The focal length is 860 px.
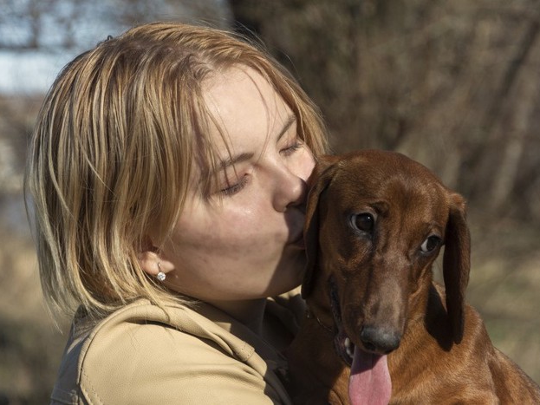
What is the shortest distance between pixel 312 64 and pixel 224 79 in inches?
165

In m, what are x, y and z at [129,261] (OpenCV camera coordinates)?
(-0.46, 0.19, 2.80)

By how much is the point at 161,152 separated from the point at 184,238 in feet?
0.95

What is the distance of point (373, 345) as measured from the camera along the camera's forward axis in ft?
7.85

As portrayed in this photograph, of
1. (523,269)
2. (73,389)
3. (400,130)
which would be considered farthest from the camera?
(523,269)

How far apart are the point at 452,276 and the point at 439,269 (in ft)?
9.84

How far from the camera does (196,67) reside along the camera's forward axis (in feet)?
9.35

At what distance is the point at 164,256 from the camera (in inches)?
112

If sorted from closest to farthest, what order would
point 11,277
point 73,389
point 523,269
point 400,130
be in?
point 73,389 → point 400,130 → point 523,269 → point 11,277

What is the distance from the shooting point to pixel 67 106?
284 cm

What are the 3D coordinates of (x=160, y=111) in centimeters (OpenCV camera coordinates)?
(-35, -29, 272)

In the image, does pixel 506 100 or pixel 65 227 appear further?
pixel 506 100

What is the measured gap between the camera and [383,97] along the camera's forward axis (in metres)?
6.92

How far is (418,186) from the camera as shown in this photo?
2687 mm

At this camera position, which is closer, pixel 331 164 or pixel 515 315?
pixel 331 164

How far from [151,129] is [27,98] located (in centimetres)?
574

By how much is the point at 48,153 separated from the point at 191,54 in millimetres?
590

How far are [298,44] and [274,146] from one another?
14.0ft

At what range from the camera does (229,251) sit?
2747mm

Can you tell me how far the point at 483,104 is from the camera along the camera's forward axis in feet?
25.0

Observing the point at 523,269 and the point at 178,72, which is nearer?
the point at 178,72

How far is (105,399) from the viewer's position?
239 cm

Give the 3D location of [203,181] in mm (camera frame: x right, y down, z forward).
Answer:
(-214, -67, 2739)
